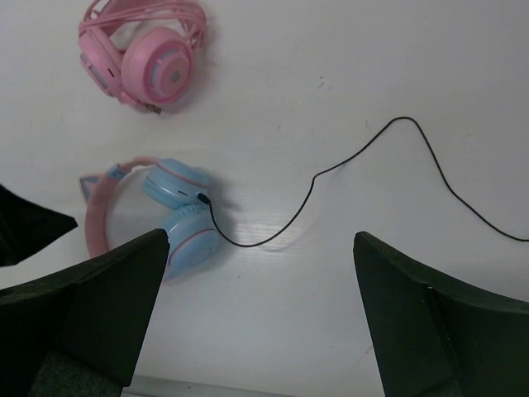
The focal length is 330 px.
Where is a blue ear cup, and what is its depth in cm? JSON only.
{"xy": [190, 227], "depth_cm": 38.5}
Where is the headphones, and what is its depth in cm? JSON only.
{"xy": [147, 74], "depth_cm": 41.4}
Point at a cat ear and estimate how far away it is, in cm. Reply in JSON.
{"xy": [88, 181], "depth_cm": 47.7}
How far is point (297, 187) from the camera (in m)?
0.43
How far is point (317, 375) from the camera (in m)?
0.39
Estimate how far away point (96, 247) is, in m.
0.46
